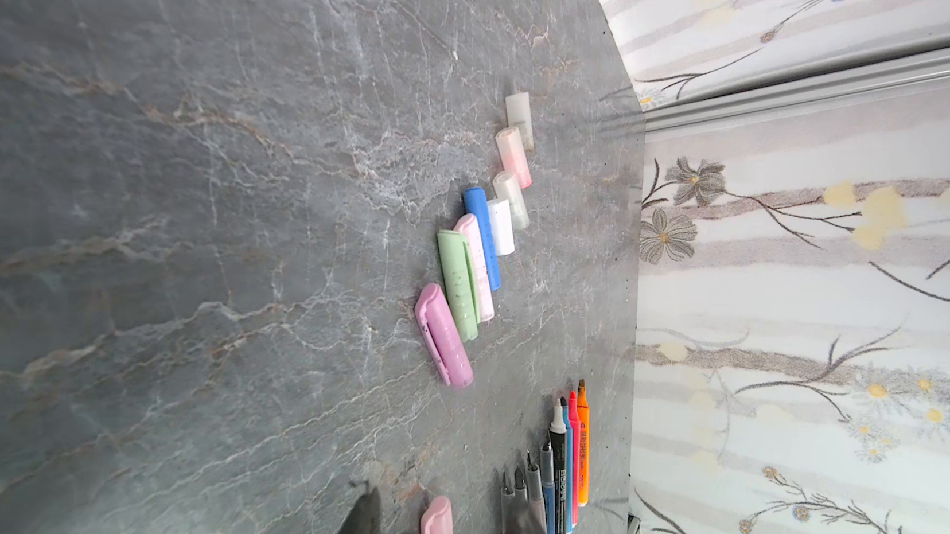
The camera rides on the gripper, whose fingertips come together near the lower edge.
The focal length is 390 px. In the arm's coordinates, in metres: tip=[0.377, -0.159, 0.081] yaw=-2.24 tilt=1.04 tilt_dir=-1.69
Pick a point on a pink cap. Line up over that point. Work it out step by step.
Pink cap: pixel (434, 316)
Going straight down, the gripper lands at: (282, 448)
Offset right in the image ≈ 0.075 m
Offset up in the image ≈ 0.039 m
Image right, in the arm's axes = (cos(yaw), sin(yaw)) = (cos(-2.24), sin(-2.24)) = (-0.620, -0.784)
Image up, in the arm's axes = (-sin(yaw), cos(yaw)) = (0.784, -0.620)
Move = offset right × image right + offset up × image up = 0.075 × (-0.620, -0.784) + 0.039 × (0.784, -0.620) = (-0.016, -0.083) m
New position = tip + move = (0.377, -0.159) + (-0.016, -0.083) = (0.361, -0.242) m
Distance to move = √((-0.016)² + (-0.083)²) = 0.085 m
Already lined up (within 0.02 m)? 0.085 ≥ 0.02, so no
